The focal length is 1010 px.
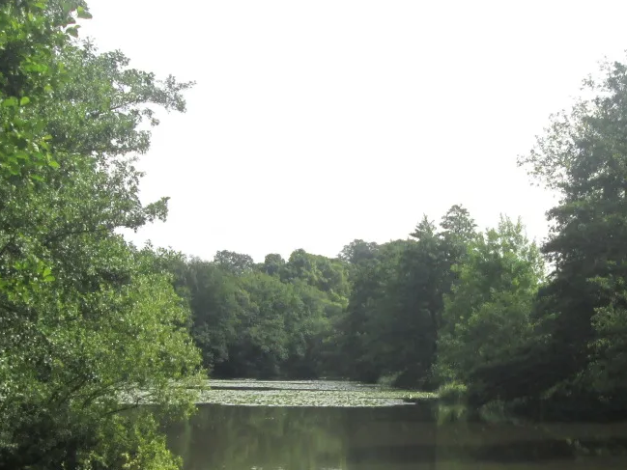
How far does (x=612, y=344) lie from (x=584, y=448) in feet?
9.46

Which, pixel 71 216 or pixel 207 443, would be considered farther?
pixel 207 443

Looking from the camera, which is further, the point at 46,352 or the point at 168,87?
the point at 168,87

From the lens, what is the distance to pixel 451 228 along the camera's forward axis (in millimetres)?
72218

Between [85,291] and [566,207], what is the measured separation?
2548cm

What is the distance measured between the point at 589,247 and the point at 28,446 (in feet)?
78.9

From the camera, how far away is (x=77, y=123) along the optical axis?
54.4 feet

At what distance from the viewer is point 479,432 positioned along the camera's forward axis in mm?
31817

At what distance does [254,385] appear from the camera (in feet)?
229

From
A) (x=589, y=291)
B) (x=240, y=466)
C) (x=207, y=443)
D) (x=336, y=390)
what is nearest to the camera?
(x=240, y=466)

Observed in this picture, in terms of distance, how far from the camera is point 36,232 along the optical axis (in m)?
15.0

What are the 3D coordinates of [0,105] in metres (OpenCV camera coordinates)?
(-2.72, -1.11, 9.40)

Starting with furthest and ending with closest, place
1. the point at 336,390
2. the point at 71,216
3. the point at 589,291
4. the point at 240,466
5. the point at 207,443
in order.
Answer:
the point at 336,390 → the point at 589,291 → the point at 207,443 → the point at 240,466 → the point at 71,216

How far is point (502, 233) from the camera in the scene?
52.2 meters

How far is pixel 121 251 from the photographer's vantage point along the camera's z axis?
56.9 ft

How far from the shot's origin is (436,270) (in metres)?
71.2

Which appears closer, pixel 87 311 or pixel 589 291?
pixel 87 311

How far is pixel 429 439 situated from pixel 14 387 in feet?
52.3

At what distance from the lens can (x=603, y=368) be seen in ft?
88.6

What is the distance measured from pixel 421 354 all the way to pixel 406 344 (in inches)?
98.3

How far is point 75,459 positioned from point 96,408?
3.03 feet

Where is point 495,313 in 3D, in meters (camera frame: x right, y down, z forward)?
(8.00, 3.45, 43.71)

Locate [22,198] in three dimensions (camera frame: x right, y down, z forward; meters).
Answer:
(-3.85, -0.46, 14.16)
